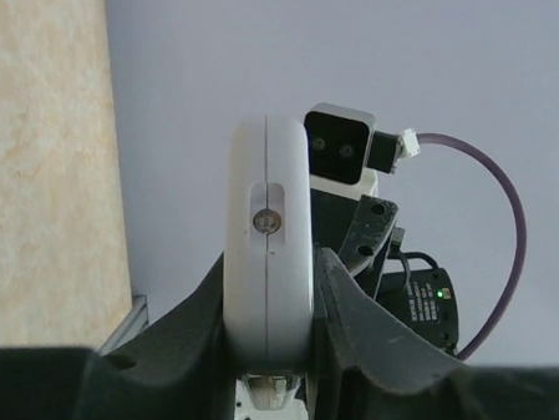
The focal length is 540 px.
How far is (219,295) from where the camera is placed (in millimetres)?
108

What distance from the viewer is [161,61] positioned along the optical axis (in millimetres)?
857

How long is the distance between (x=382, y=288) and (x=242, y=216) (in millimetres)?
273

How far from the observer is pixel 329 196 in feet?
1.03

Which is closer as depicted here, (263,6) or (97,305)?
(97,305)

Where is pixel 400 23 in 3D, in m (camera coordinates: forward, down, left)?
(0.843, -0.298, -0.192)

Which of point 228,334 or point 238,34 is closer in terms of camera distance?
point 228,334

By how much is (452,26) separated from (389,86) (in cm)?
13.7

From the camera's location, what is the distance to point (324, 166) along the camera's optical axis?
1.086ft

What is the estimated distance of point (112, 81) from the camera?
2.825ft

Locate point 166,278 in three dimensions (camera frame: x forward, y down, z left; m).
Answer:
(0.924, 0.116, 0.193)

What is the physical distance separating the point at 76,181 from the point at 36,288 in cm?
16.1

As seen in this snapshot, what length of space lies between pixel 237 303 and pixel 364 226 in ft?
0.64

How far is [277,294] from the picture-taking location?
10.0 centimetres

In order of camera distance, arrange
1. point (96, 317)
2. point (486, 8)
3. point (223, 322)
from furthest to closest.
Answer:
point (486, 8), point (96, 317), point (223, 322)

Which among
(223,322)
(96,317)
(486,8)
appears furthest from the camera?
(486,8)

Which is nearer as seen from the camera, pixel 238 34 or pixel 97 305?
pixel 97 305

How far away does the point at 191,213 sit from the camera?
2.958ft

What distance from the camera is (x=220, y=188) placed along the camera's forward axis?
894 mm

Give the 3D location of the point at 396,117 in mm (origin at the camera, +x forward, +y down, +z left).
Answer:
(868, -150, -190)

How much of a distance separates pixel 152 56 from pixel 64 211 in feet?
1.14

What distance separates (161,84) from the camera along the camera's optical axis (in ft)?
2.83
